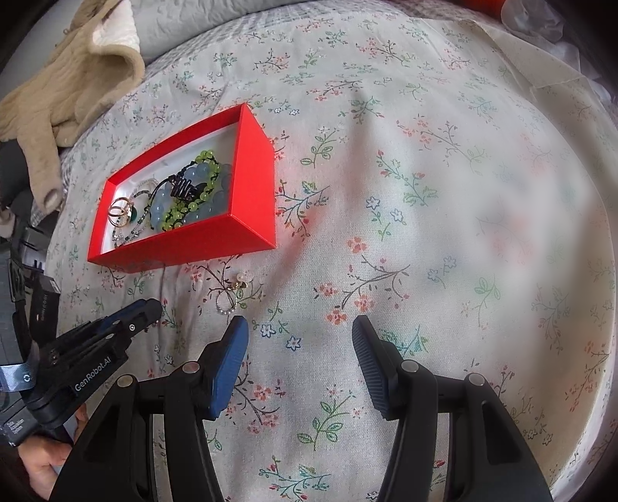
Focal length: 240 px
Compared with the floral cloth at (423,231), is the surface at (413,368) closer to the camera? yes
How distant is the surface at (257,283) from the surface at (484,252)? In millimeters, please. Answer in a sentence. That's roughly 156mm.
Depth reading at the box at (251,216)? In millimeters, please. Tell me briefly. Estimated at 132mm.
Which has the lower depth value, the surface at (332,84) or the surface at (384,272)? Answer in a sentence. That would be the surface at (384,272).
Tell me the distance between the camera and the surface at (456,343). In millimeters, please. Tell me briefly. Roughly 115mm.
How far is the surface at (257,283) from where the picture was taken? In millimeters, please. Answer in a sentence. That's 159mm.
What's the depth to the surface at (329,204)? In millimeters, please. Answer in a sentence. It's about 160mm away.
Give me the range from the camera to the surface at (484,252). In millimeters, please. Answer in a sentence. I'd estimate 123mm.
